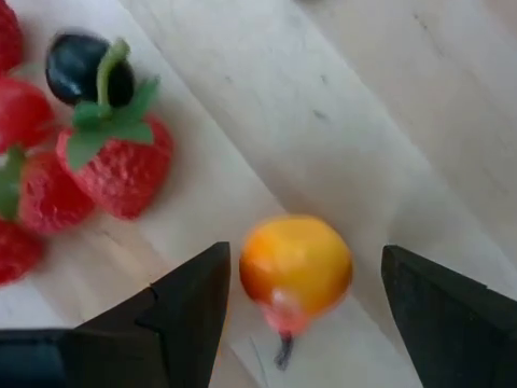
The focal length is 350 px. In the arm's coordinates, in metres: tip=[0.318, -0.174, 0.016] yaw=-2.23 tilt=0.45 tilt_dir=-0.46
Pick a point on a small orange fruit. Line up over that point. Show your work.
Small orange fruit: at (295, 265)
Spot straight below the gripper: (307, 258)
Error right in the image ~ -0.002 m
Error up in the image ~ 0.000 m
Image right, in the arm's axes = (cos(yaw), sin(yaw)) = (cos(-2.23), sin(-2.23)) = (-0.612, -0.790)
Image up, in the arm's axes = (-sin(yaw), cos(yaw)) = (0.790, -0.612)
Move = error right * image right + error up * image up = -0.002 * (-0.612, -0.790) + 0.000 * (0.790, -0.612) = (0.001, 0.002) m
Target = tip + move = (0.318, -0.174) + (0.001, 0.002) = (0.319, -0.172) m
Length of the move = sqrt(0.001**2 + 0.002**2) = 0.002 m
Lined up before the move (within 0.02 m)? 0.002 < 0.02, so yes
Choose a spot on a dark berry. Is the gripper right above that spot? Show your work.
Dark berry: at (82, 66)
Spot straight below the gripper: (307, 258)
Error right in the image ~ -0.064 m
Error up in the image ~ 0.057 m
Image right, in the arm's axes = (cos(yaw), sin(yaw)) = (cos(-2.23), sin(-2.23)) = (-0.612, -0.790)
Image up, in the arm's axes = (-sin(yaw), cos(yaw)) = (0.790, -0.612)
Move = error right * image right + error up * image up = -0.064 * (-0.612, -0.790) + 0.057 * (0.790, -0.612) = (0.084, 0.016) m
Target = tip + move = (0.318, -0.174) + (0.084, 0.016) = (0.402, -0.158) m
Length of the move = sqrt(0.084**2 + 0.016**2) = 0.086 m
Lined up (within 0.02 m)? 0.086 >= 0.02, so no
